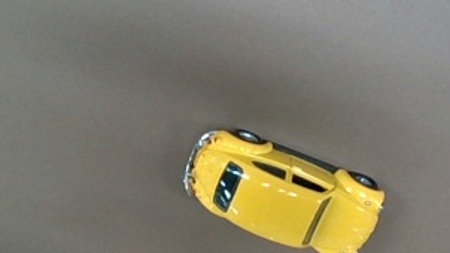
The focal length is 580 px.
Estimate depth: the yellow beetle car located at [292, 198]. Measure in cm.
Around 28.8 cm.

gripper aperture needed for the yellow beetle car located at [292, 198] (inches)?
Around 1.9 in.

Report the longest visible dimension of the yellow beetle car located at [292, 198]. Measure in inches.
Around 4.1 in.

